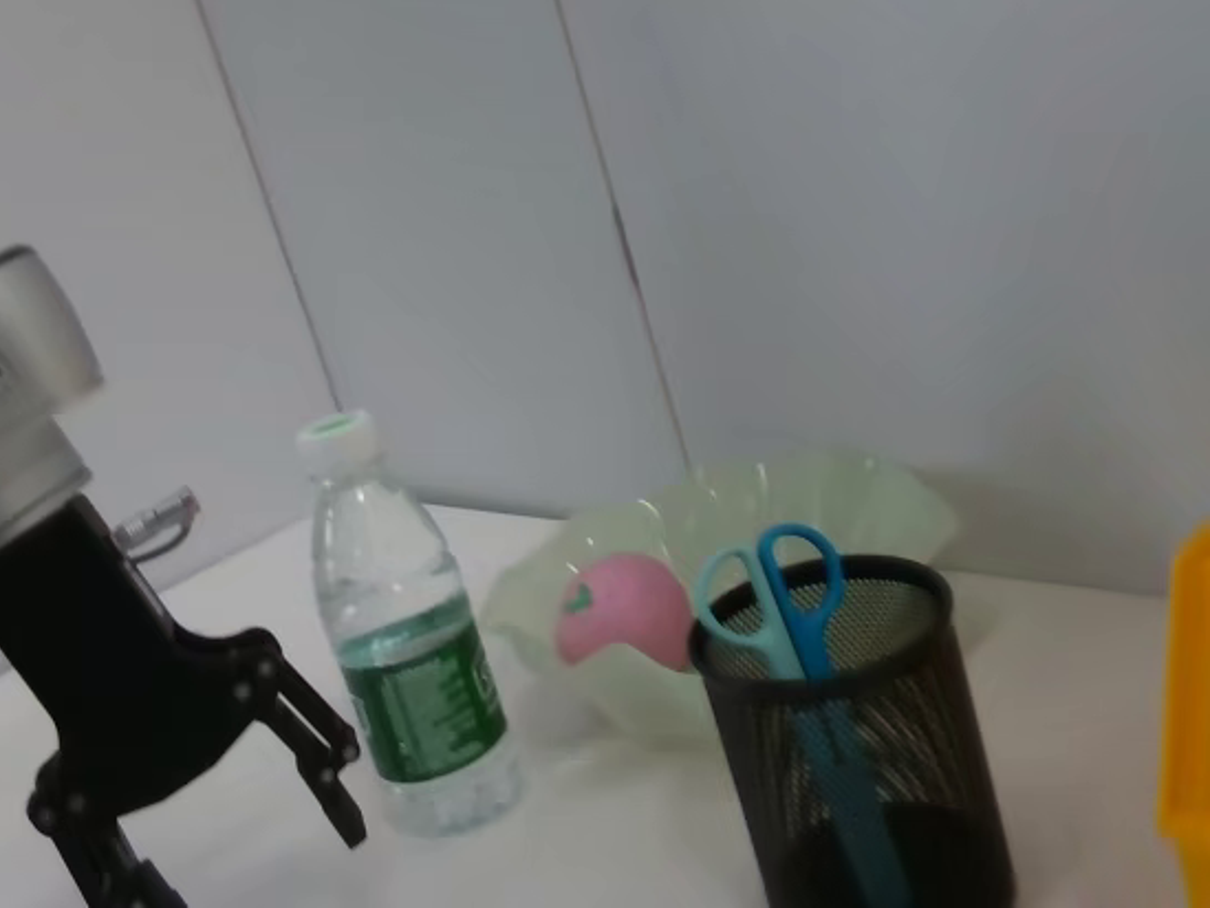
1. width of the bottle? Tell me briefly.
About 0.058 m.
2. how long is the thing, the bottle
Tell me briefly.
I'd guess 0.180 m.
